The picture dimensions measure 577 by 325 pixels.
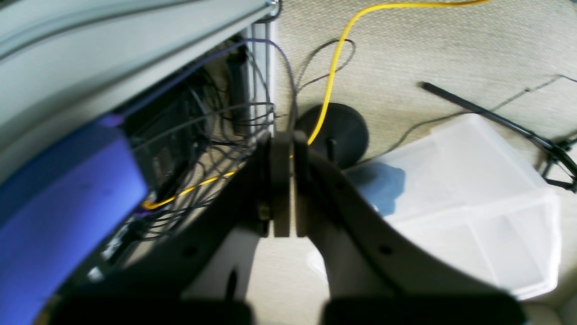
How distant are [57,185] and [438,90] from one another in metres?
0.692

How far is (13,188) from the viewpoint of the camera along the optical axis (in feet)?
0.299

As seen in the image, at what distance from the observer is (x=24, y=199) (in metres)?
0.089

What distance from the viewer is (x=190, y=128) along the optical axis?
641mm

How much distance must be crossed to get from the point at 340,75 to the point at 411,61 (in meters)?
0.161

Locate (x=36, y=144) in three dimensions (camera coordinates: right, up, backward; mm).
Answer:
(-107, 8, -103)

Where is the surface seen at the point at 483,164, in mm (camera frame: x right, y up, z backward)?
(401, -3, -507)

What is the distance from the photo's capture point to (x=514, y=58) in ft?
1.756

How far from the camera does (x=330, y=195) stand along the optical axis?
3.10 inches

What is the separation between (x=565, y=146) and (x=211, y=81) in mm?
943

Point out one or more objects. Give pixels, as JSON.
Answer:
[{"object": "yellow cable", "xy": [335, 60]}, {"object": "clear plastic bin", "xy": [473, 203]}]

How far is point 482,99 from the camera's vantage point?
0.596 m

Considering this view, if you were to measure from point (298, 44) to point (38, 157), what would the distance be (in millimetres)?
544

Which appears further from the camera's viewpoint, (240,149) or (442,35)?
(240,149)

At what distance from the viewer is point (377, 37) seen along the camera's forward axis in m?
0.537

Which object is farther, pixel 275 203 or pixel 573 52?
pixel 573 52

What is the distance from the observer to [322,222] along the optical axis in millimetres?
83
